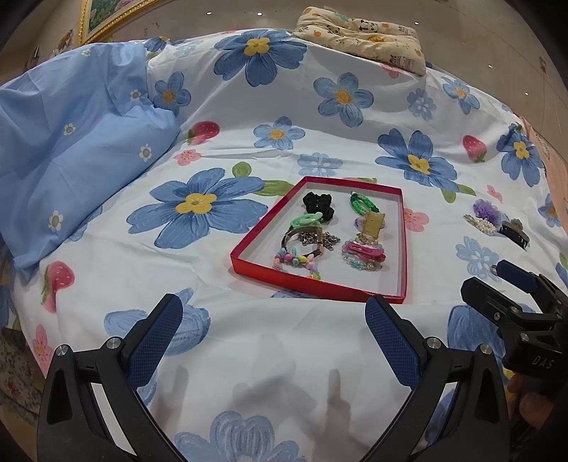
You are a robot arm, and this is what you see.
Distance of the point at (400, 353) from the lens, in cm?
Roughly 6.7 cm
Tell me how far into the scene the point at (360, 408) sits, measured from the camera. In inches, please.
Roughly 4.4 in
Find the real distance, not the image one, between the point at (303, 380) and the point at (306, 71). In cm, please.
Roughly 67.3 cm
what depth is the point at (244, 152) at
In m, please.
Roughly 0.562 m
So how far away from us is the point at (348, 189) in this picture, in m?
Roughly 0.437 m
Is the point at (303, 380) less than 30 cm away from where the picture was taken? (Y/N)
Y
